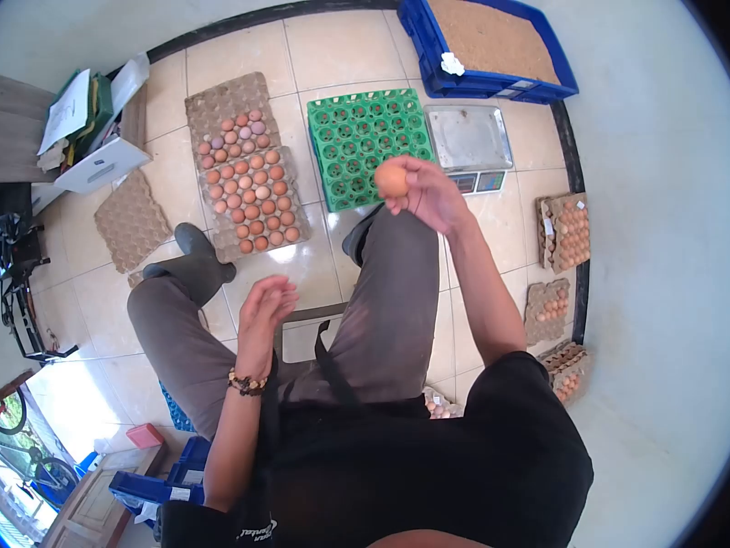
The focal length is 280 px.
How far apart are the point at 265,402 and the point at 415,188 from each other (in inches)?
15.42

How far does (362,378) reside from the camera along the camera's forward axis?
15.73 inches

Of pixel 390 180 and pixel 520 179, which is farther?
pixel 520 179

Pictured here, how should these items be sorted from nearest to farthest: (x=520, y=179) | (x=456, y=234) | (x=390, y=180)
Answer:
(x=390, y=180) → (x=456, y=234) → (x=520, y=179)

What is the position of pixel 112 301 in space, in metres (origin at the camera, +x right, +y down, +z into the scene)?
(-1.053, 0.130, 0.820)

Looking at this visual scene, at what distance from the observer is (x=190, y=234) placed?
779mm

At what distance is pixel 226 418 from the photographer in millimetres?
309

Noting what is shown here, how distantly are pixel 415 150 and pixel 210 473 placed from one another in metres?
0.778

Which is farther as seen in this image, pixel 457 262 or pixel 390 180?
pixel 457 262

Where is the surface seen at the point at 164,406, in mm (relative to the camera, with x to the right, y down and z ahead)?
(-846, 588, 880)

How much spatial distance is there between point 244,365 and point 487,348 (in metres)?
0.345

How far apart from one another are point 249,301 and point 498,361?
1.155 ft

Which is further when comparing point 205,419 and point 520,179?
point 520,179

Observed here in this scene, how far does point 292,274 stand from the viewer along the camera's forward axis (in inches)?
35.83

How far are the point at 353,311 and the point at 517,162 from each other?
1.037 m

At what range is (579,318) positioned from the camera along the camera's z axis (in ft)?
3.839

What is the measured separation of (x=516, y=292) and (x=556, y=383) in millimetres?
484

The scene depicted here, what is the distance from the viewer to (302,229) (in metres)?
0.828

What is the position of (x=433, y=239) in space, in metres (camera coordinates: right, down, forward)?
(0.113, -0.055, 0.451)

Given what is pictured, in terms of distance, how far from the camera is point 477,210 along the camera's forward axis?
982 mm

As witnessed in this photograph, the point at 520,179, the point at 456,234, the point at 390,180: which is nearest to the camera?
the point at 390,180

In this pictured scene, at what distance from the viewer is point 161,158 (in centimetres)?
74.6

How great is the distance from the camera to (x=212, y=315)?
0.885 m
